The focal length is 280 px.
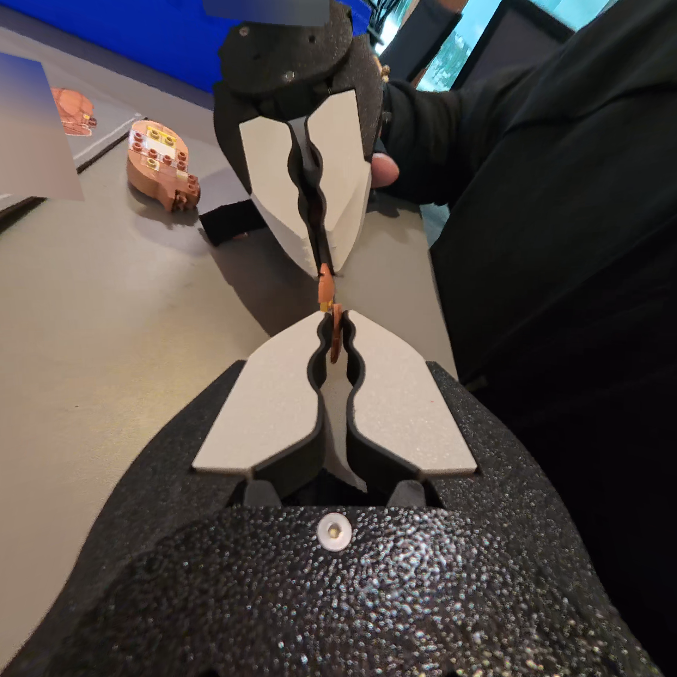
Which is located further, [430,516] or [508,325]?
[508,325]

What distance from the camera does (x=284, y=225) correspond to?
0.464ft

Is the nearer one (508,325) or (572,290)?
(572,290)

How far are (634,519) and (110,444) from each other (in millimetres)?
264

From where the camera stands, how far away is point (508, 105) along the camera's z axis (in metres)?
0.29

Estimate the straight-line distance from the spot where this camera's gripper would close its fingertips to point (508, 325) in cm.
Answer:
16.5

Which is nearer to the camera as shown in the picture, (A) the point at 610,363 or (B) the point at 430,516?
(B) the point at 430,516

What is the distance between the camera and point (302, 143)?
17.0cm

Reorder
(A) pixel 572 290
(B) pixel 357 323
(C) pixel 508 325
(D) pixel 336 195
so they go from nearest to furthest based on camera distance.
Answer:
(B) pixel 357 323 → (D) pixel 336 195 → (A) pixel 572 290 → (C) pixel 508 325

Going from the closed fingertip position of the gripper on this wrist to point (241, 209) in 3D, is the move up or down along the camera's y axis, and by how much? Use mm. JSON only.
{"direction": "up", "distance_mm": 80}

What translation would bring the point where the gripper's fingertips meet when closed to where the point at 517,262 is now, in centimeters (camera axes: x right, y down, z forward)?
(14.8, -5.2, 9.2)

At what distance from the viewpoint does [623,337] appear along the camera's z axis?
0.17m

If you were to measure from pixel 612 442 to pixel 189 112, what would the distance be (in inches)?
15.96

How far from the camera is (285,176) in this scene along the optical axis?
0.473 feet

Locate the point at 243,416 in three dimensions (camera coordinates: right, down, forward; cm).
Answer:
(-2.5, 2.1, 7.5)

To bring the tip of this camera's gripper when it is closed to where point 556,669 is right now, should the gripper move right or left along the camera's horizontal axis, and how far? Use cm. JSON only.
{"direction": "right", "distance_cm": 2.9}

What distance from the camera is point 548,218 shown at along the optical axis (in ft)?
0.73

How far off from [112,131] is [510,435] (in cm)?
29.2

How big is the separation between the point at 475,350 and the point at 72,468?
270mm

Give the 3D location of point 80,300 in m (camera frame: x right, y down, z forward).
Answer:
(-0.126, -0.019, 0.139)

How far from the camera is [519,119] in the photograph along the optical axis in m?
0.26

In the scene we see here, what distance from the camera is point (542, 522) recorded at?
0.177 feet

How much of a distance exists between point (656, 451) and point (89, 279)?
0.31 m

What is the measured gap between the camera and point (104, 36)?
23.4 cm

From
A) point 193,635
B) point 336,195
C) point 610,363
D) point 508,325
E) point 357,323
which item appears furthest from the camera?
point 508,325

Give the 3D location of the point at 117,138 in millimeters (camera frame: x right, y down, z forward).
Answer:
(-153, -139, 197)

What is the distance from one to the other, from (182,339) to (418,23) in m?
1.23
